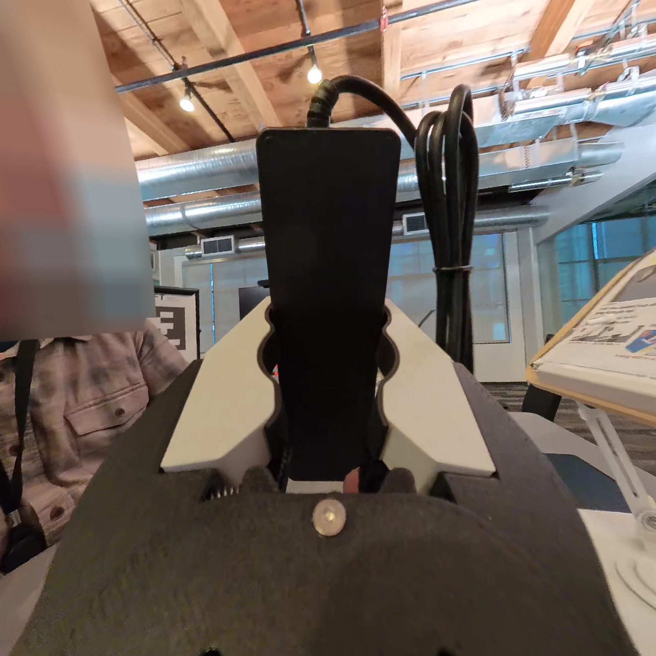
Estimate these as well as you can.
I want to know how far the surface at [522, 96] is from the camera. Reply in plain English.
Maybe 234.5 centimeters.
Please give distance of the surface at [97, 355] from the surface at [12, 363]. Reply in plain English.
9.3 centimeters
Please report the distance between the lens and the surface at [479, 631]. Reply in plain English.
Close to 3.8 centimeters.
